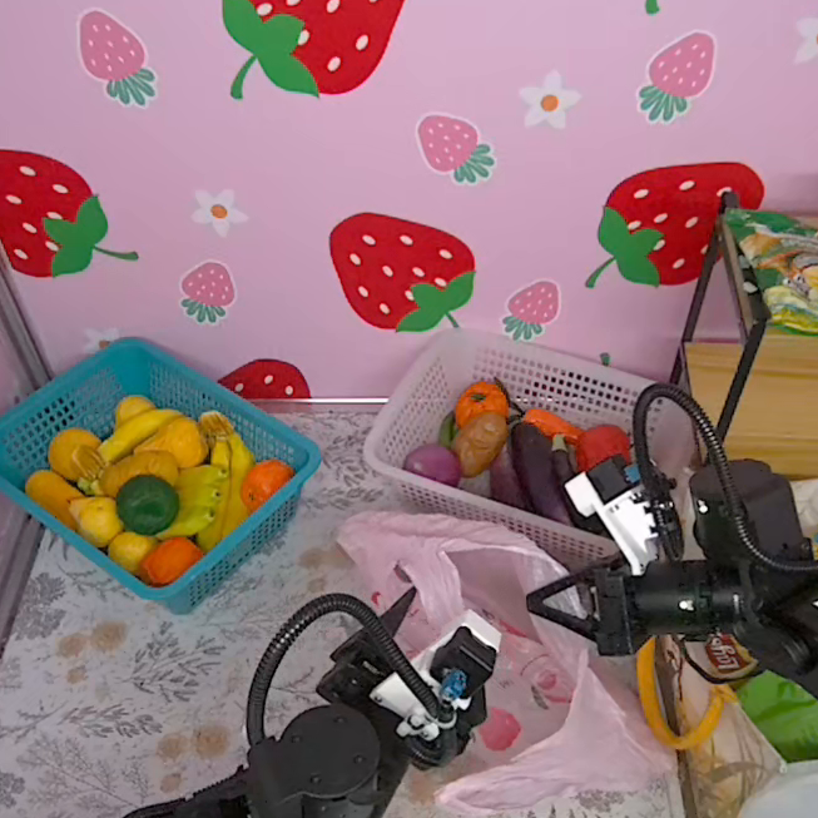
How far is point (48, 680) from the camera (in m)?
0.989
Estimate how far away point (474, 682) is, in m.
0.562
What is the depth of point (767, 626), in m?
0.608
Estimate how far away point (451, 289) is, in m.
1.153
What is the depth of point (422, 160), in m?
1.014
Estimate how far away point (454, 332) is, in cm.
119.0
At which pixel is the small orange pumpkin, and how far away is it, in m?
(479, 398), 1.175 m
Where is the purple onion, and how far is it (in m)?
(437, 462), 1.113 m
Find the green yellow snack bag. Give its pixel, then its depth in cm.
(812, 286), 80.0 cm
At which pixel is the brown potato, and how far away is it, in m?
(481, 437), 1.115 m
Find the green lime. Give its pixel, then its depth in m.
(148, 505), 1.011 m
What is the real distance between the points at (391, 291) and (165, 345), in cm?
31.3
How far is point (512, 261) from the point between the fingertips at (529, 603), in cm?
51.3
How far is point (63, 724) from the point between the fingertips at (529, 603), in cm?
52.5
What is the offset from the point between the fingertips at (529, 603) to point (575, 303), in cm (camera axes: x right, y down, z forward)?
9.7, -33.4, 39.9
